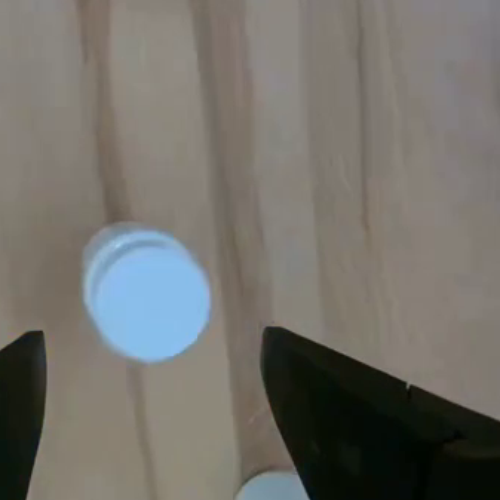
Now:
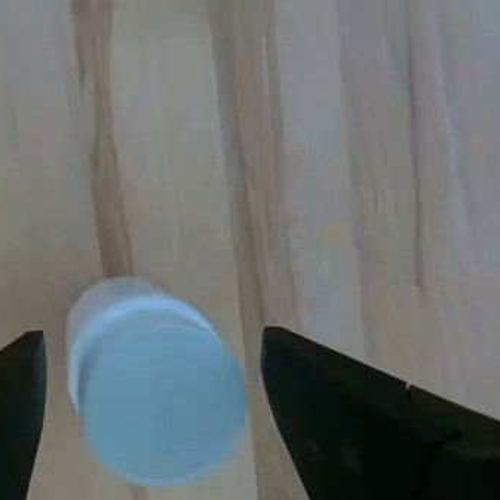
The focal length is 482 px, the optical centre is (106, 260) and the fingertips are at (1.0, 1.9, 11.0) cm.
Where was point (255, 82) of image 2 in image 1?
[229, 58]
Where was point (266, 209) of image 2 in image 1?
[238, 170]
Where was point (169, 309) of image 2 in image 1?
[159, 240]
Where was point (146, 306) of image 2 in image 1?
[140, 237]
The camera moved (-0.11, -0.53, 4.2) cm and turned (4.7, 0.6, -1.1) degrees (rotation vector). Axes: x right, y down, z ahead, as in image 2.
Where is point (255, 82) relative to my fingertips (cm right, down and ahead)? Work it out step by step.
Same point in image 1: (229, 58)
Lens distortion: small
With the camera's turn undone = (229, 58) rotated by (-4.7, -0.6, 1.1) degrees = (223, 106)
Parallax in x = 223 - 255 = -32 px
Pixels from centre = 223 - 106 = 117 px
Depth = (focal length * move right - pixels from centre * move ahead) / parallax = (482 * (-0.11) - 117 * 4.2) / (-32) = (-53.02 - 491.4) / (-32) = -544.42 / (-32) = 17.0 cm
Right of the camera = (x - centre x) * depth / focal length = (255 - 106) * 17.0 / 482 = 5.3 cm
Down from the camera = (y - centre y) * depth / focal length = (82 - 260) * 17.0 / 482 = -6.3 cm
From the fingertips = (right, down, depth) - fingertips = (5.3, -6.3, 17.0) - (1.0, 1.9, 11.0) = (4.3, -8.2, 6.0) cm
Between the fingers? no
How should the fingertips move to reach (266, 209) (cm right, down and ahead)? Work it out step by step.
Same point in image 1: (238, 170)
Lens distortion: small
With the camera's turn undone = (238, 170) rotated by (-4.7, -0.6, 1.1) degrees = (232, 213)
Parallax in x = 232 - 266 = -34 px
Pixels from centre = 232 - 106 = 126 px
Depth = (focal length * move right - pixels from centre * move ahead) / parallax = (482 * (-0.11) - 126 * 4.2) / (-34) = (-53.02 - 529.2) / (-34) = -582.22 / (-34) = 17.1 cm
Right of the camera = (x - centre x) * depth / focal length = (266 - 106) * 17.1 / 482 = 5.7 cm
Down from the camera = (y - centre y) * depth / focal length = (209 - 260) * 17.1 / 482 = -1.8 cm
From the fingertips = (right, down, depth) - fingertips = (5.7, -1.8, 17.1) - (1.0, 1.9, 11.0) = (4.7, -3.7, 6.1) cm
Between the fingers? no
